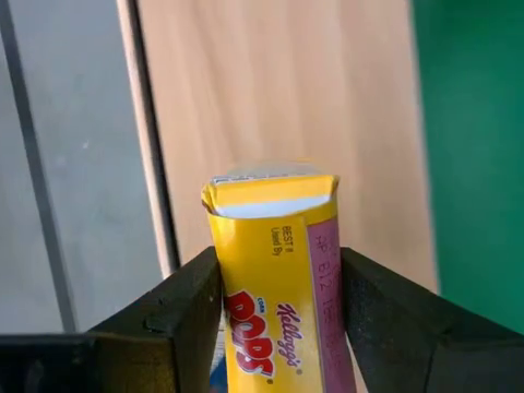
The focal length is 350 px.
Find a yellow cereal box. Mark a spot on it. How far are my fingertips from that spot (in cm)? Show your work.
Where the fingertips would meet: pixel (280, 261), depth ~ 11.0 cm
Yellow cereal box: pixel (272, 206), depth ~ 8.5 cm
Forward = object depth - fingertip depth = 8.5 - 11.0 = -2.5 cm
Right of the fingertips ~ -0.4 cm
Down from the fingertips ~ -1.7 cm
Distance = sqrt(forward**2 + right**2 + down**2) = sqrt((-2.5)**2 + (-0.4)**2 + (-1.7)**2) = 3.0 cm
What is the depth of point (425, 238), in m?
0.24
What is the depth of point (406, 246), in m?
0.24
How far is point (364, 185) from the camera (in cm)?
24.6
